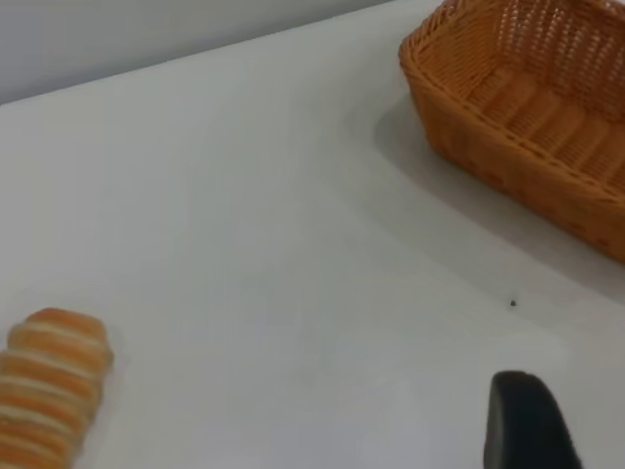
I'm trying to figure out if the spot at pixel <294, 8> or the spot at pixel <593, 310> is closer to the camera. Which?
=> Looking at the spot at pixel <294, 8> and the spot at pixel <593, 310>, what sits nearer the lens is the spot at pixel <593, 310>.
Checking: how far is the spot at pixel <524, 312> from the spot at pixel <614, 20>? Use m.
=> From the spot at pixel <524, 312> to the spot at pixel <614, 20> it is 0.261 m.
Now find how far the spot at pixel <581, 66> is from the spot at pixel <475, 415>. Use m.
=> Measured in 3D, the distance from the spot at pixel <475, 415> to the spot at pixel <581, 66> is 0.337 m.
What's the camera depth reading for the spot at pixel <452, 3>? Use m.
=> The depth at the spot at pixel <452, 3> is 0.652 m.
